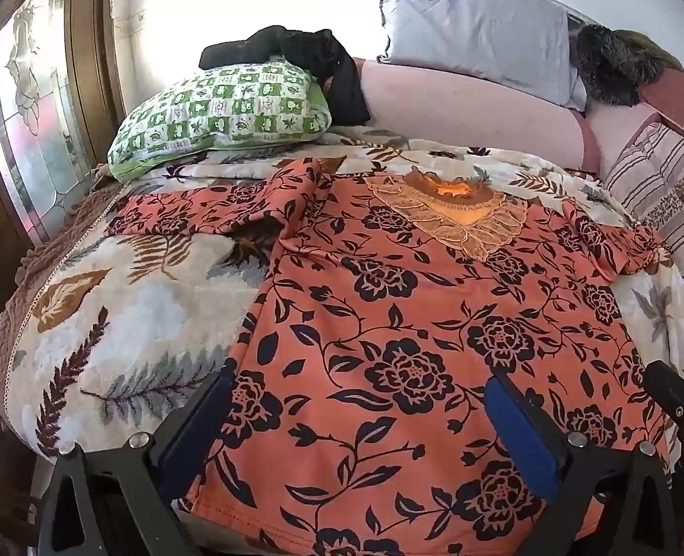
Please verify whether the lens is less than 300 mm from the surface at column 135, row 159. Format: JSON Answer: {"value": false}
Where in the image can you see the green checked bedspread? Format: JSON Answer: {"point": null}
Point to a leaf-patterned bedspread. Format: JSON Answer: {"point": [131, 307]}
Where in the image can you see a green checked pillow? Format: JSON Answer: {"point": [223, 109]}
